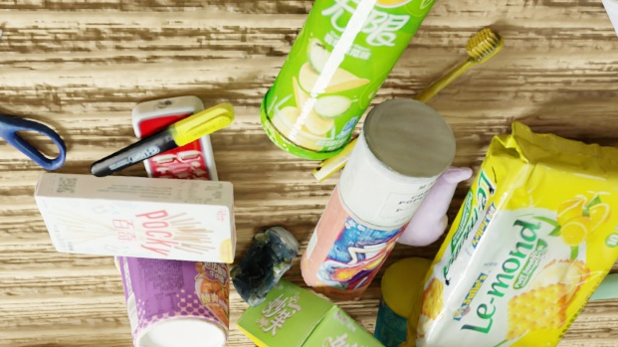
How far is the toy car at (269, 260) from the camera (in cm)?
85.5
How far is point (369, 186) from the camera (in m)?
0.719
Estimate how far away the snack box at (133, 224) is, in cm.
75.5
